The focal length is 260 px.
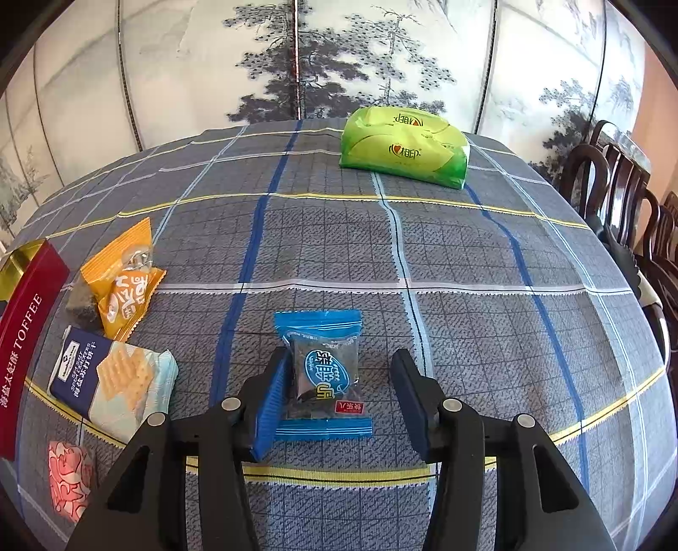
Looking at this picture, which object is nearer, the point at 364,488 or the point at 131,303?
the point at 364,488

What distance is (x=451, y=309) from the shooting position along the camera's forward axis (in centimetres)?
14.9

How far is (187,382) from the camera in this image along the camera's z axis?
11.5 cm

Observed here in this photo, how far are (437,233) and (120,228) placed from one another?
31.9 cm

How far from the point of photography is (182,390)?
0.368ft

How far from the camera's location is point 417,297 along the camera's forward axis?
6.07 inches

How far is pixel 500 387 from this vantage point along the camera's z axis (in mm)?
116

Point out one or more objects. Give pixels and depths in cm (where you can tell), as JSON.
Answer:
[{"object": "grey plaid cloth", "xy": [487, 318], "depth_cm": 14.4}, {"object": "orange packet", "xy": [123, 279], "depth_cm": 12.3}, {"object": "navy cracker pack", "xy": [106, 377]}, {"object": "pink wrapped sweet", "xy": [67, 479]}, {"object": "green tissue pack", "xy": [403, 148], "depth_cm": 22.6}]

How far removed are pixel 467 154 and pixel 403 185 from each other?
0.256 feet

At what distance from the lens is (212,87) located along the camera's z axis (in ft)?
1.418

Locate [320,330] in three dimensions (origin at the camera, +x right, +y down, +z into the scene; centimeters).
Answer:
(-0.9, 2.0, 11.8)

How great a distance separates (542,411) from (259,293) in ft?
0.607

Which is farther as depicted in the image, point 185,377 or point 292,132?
point 292,132

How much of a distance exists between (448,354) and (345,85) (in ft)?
1.989

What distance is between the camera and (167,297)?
15.0cm

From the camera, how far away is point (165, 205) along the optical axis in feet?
0.742

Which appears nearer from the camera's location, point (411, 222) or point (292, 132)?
point (411, 222)

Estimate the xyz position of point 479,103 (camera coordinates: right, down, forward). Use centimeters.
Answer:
(38.3, -50.6, 50.7)
